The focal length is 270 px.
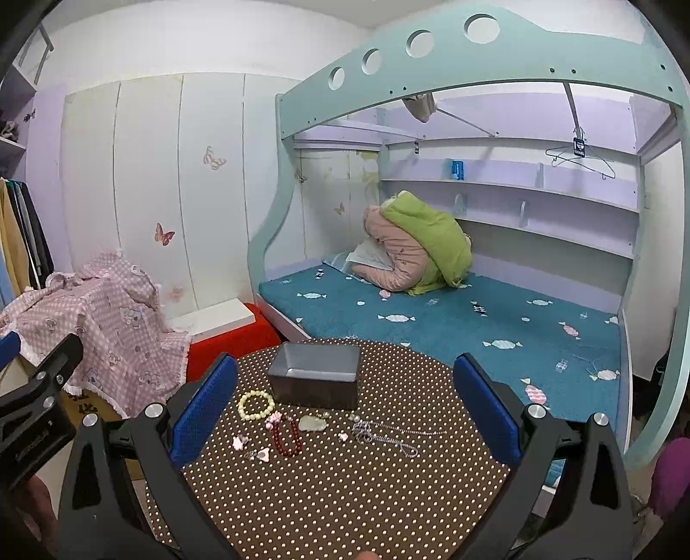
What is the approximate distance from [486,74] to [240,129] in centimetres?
135.2

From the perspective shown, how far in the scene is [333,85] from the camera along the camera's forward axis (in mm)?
997

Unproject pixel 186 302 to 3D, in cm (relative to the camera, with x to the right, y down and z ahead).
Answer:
(-95.0, 13.2, 139.4)

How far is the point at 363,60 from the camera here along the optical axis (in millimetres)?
798

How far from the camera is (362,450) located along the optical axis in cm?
31.8

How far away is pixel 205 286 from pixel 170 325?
324 mm

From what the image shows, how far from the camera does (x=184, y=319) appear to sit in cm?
133.8

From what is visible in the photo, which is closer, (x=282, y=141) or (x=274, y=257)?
(x=282, y=141)

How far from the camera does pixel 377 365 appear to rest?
0.502 metres

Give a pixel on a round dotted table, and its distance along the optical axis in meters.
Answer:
(345, 508), 0.230 meters

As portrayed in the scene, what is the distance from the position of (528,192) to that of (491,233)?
379 millimetres

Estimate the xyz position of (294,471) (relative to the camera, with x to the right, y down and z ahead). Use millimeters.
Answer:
(-66, 256, 285)

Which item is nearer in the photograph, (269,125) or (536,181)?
(536,181)

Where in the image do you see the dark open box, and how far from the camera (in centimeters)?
(315, 381), 37.8 centimeters

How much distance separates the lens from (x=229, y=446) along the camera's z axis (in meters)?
0.317

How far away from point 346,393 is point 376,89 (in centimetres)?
99.6

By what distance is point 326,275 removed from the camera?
68.90 inches

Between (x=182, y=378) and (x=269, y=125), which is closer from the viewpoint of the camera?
(x=182, y=378)

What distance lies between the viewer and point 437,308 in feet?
4.200
